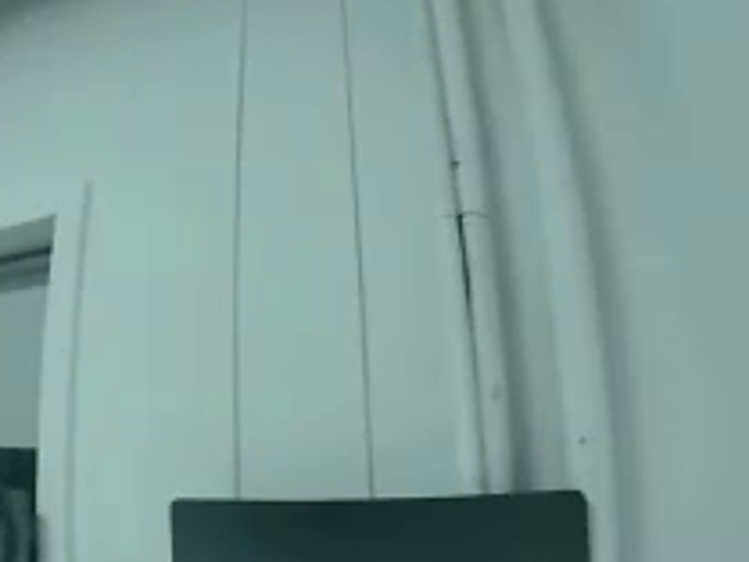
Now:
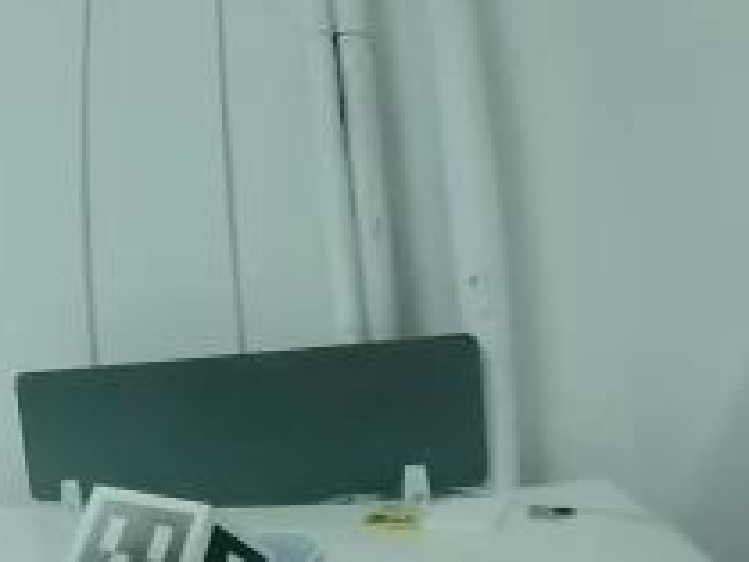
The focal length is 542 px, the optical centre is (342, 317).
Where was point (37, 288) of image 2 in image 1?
[188, 421]
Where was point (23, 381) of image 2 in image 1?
[175, 506]
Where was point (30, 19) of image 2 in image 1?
[185, 180]
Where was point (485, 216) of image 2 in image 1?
[593, 383]
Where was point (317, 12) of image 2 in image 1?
[442, 191]
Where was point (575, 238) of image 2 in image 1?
[673, 396]
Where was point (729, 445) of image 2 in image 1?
out of view
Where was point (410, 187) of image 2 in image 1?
[525, 351]
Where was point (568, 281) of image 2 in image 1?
[666, 435]
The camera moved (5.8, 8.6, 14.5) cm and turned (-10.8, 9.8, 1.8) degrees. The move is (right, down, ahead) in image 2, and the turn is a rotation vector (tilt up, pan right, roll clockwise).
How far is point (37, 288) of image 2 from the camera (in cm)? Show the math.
Same point in image 1: (188, 421)
Lens distortion: too large to triangulate
Estimated depth ~ 100.1 cm
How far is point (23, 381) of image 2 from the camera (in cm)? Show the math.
Same point in image 1: (175, 506)
Lens distortion: too large to triangulate
Estimated depth ~ 86.8 cm
